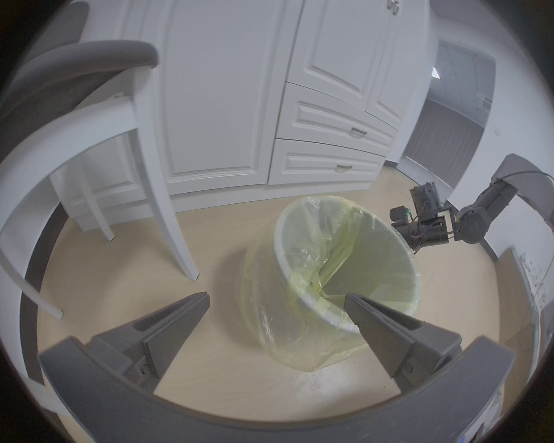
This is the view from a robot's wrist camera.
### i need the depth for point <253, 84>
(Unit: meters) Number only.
0.317

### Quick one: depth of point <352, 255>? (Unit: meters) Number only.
0.290

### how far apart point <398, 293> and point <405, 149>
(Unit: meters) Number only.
2.743

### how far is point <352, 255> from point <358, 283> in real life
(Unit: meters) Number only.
0.059

